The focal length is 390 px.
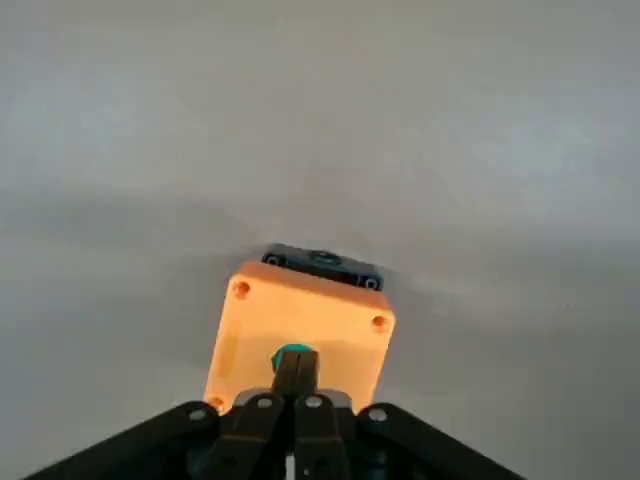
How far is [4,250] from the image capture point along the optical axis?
252mm

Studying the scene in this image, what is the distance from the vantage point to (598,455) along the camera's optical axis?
0.872 ft

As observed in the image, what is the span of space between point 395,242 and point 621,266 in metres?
0.146

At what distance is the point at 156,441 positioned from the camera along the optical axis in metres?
0.092

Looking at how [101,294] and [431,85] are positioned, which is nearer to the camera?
[431,85]

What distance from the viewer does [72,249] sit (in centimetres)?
25.0

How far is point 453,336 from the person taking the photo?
25.5 cm

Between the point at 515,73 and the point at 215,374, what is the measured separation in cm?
23.6

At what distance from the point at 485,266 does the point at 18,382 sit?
32.5 cm

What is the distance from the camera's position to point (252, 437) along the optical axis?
3.57 inches

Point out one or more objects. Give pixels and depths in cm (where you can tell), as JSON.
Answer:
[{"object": "round green button", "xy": [291, 348]}, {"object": "small orange plastic cube box", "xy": [247, 325], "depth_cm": 17.2}]

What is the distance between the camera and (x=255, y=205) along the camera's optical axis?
24.4cm

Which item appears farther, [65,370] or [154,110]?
[65,370]

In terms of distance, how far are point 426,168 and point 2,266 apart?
28.2 cm

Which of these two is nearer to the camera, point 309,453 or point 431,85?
point 309,453

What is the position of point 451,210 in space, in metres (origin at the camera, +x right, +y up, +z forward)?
(0.081, 0.022, 0.243)

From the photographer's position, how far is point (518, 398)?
26.1cm

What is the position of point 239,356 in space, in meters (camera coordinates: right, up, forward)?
(-0.037, -0.050, 0.173)
